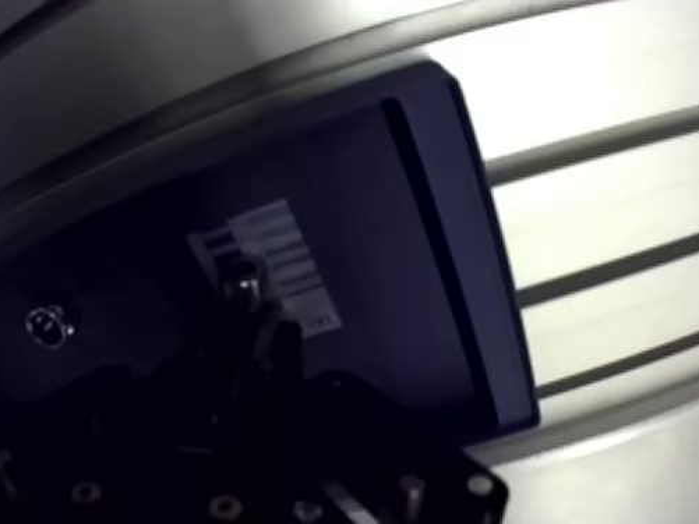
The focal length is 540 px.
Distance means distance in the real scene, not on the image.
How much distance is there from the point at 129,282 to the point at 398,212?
0.311 feet

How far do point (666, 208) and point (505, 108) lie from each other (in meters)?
0.07

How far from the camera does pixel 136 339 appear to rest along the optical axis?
0.613 feet

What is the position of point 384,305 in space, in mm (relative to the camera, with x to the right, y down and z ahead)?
(12, 15, 178)

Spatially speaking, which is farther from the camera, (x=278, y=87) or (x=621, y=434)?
(x=621, y=434)

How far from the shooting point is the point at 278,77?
0.503 ft

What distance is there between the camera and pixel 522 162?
167 millimetres

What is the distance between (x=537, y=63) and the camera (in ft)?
0.48

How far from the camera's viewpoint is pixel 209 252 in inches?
6.67

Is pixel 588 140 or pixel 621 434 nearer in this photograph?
pixel 588 140

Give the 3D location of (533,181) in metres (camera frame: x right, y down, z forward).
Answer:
(0.060, -0.026, 0.166)

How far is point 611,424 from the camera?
8.29 inches

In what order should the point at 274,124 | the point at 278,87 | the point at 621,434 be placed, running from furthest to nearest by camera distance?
the point at 621,434 → the point at 278,87 → the point at 274,124

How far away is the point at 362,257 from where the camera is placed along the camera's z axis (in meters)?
0.17

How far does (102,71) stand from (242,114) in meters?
0.05

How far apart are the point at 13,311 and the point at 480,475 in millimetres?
182

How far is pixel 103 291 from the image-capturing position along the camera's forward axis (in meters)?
0.18

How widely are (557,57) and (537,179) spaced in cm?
4.0

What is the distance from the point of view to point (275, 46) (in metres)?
0.14

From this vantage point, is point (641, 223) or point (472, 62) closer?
point (472, 62)

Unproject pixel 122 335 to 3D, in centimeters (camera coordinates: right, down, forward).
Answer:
(-8.5, 2.7, 18.6)

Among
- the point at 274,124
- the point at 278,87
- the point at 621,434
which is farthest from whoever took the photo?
the point at 621,434

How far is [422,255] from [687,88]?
109 mm
